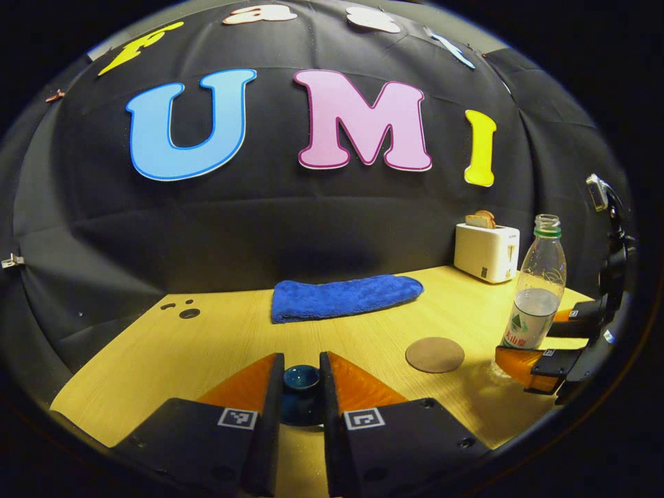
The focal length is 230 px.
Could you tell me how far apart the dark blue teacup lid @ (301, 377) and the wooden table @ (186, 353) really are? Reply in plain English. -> In the real scene, the dark blue teacup lid @ (301, 377) and the wooden table @ (186, 353) are separated by 0.305 m, point to point.
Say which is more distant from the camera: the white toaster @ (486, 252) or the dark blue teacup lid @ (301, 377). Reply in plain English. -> Of the white toaster @ (486, 252) and the dark blue teacup lid @ (301, 377), the more remote from the camera is the white toaster.
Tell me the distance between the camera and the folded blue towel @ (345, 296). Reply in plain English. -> Relative to the camera, the folded blue towel @ (345, 296) sits at a depth of 0.517 m.
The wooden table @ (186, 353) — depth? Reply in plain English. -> Looking through the camera, the wooden table @ (186, 353) is about 0.282 m away.
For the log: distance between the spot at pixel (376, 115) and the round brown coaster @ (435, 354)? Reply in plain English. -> In the real scene, the spot at pixel (376, 115) and the round brown coaster @ (435, 354) are separated by 0.585 m, point to point.
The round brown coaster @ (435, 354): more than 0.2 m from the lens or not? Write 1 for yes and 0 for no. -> 1
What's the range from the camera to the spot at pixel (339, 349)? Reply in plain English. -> Relative to the camera, the spot at pixel (339, 349) sits at a depth of 0.331 m.
